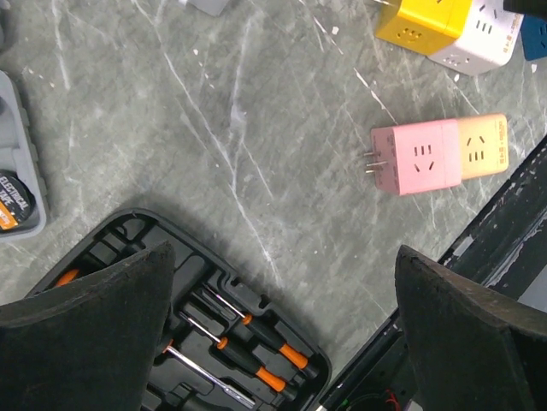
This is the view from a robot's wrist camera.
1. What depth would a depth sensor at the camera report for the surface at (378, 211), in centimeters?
37.4cm
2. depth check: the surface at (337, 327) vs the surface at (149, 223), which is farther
the surface at (337, 327)
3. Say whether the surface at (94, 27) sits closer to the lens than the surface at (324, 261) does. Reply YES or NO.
YES
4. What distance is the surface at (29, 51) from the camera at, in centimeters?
28.6cm
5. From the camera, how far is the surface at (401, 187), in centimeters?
30.9cm
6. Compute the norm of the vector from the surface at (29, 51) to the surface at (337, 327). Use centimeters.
35.9cm
